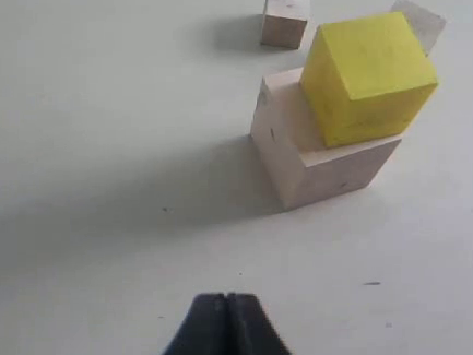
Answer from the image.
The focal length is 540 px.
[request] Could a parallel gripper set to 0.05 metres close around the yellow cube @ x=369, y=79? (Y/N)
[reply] N
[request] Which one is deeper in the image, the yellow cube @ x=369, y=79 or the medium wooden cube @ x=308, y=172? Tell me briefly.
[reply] That would be the medium wooden cube.
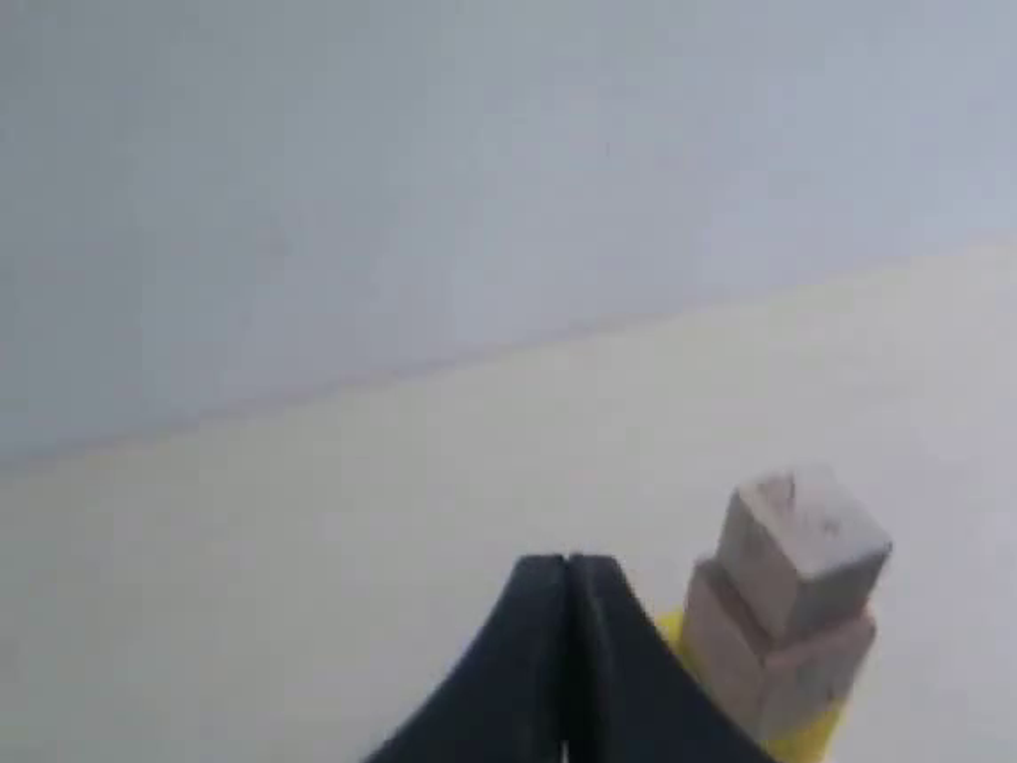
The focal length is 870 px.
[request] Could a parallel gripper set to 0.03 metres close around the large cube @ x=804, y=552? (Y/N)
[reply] N
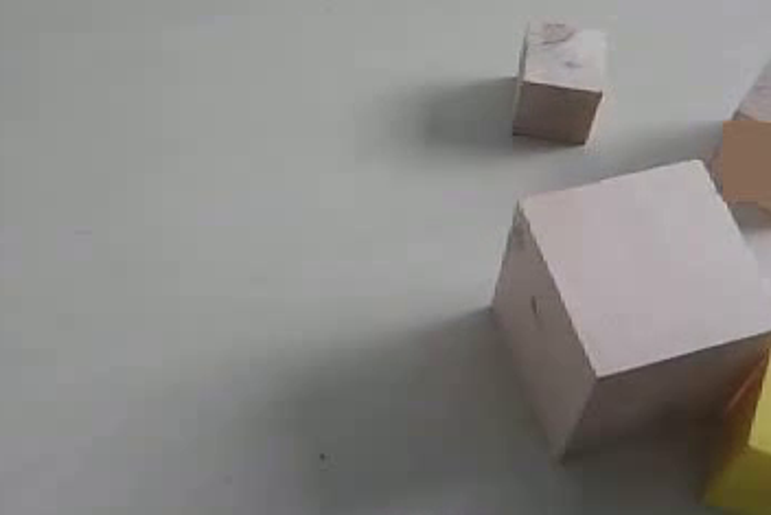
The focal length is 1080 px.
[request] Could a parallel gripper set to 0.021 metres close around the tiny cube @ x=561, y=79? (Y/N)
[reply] N
